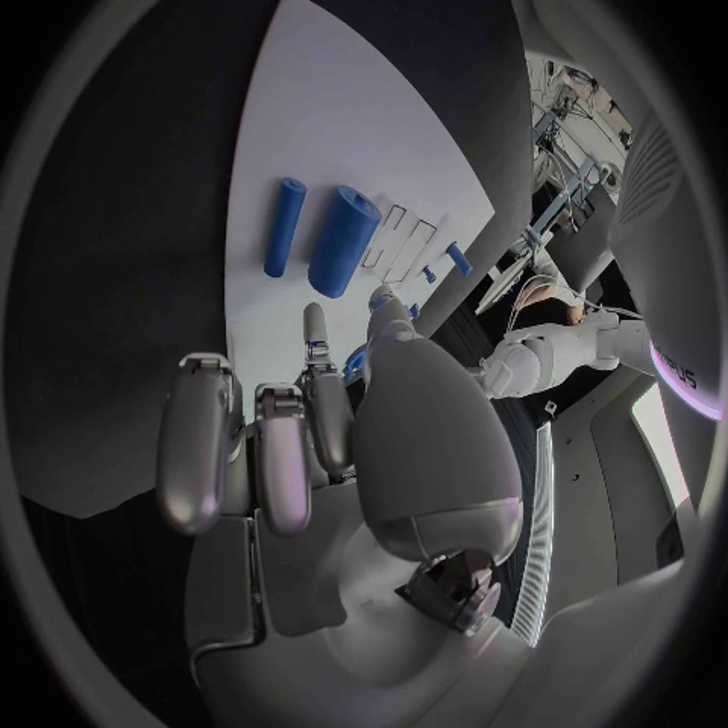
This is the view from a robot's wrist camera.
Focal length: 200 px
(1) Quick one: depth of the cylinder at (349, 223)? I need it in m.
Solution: Close to 0.112 m.
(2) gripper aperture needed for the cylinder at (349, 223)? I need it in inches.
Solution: Approximately 1.1 in.
